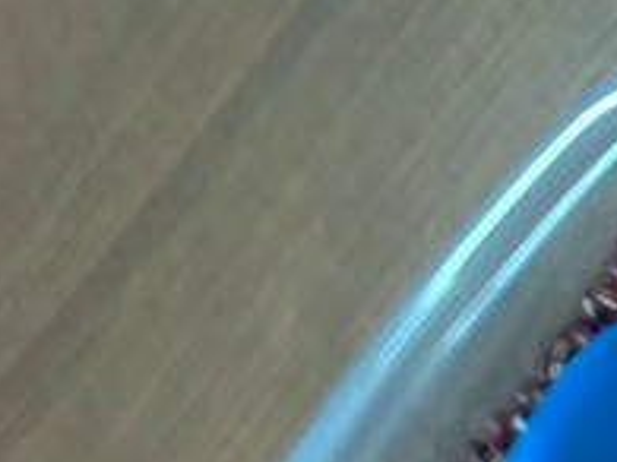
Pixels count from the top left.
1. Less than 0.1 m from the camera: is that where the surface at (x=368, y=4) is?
no
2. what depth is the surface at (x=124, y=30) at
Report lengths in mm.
329 mm
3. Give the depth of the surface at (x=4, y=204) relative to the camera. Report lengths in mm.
349 mm
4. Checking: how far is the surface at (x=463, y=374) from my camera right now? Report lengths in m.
0.190 m
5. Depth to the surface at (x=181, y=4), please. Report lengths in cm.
31.8 cm
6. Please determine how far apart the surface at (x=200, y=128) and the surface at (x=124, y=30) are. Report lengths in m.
0.044 m
